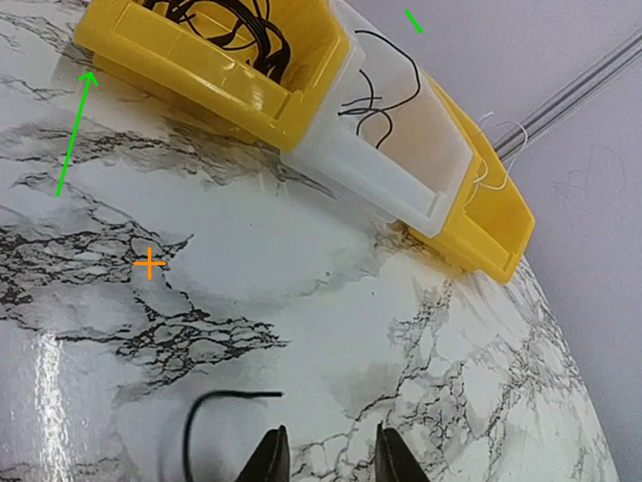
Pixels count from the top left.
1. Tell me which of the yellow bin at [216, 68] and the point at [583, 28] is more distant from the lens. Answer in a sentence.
Between the yellow bin at [216, 68] and the point at [583, 28], the object deeper in the scene is the point at [583, 28].
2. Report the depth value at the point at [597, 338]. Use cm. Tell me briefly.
The point at [597, 338] sits 51.9 cm from the camera.
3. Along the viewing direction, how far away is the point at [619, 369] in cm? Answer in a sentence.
The distance between the lens and the point at [619, 369] is 48.1 cm.
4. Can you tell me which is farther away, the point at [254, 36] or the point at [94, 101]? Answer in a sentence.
Of the point at [254, 36] and the point at [94, 101], the one with the larger depth is the point at [254, 36].
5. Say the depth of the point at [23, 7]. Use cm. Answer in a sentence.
Along the camera's viewing axis, the point at [23, 7] is 14.4 cm out.
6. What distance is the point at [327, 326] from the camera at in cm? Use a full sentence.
The distance from the camera to the point at [327, 326] comes out to 17.9 cm.
